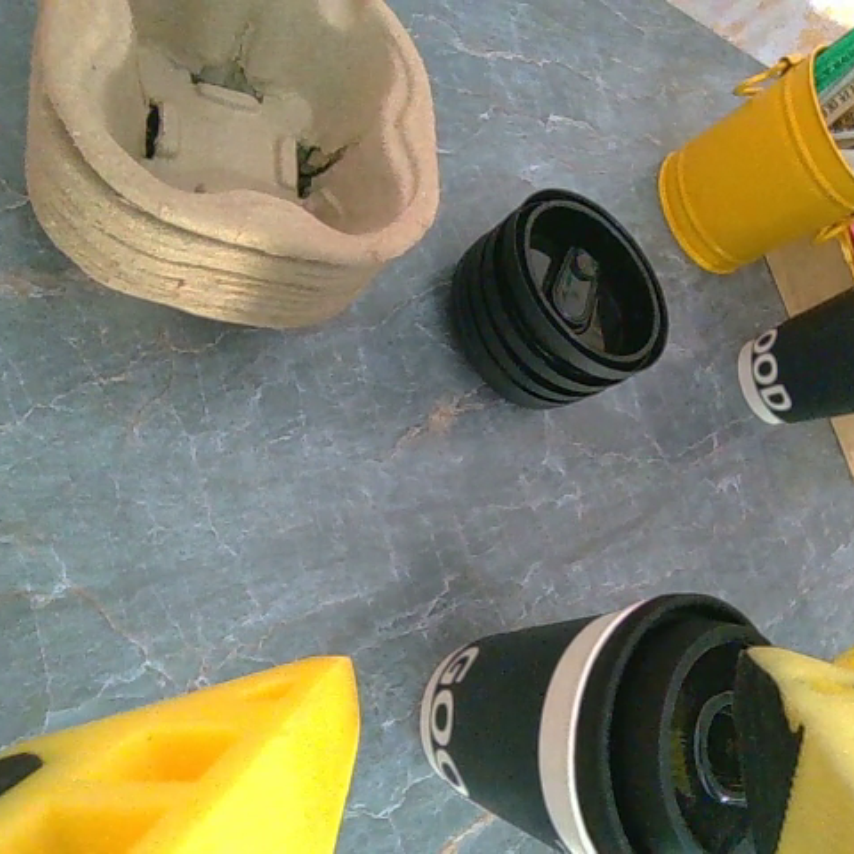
> What vertical jog, in the end effector's frame, puts the fingertips in line with the cup at (575, 728)? Measure in centimetres.
8.7 down
> The cup at (575, 728), left or right of the fingertips, and how much? Measure in centimetres.
0.9 to the right
> how far is the cup at (575, 728) in front of gripper along the direction its pointing
Measure in centimetres. Digits only.
6.9
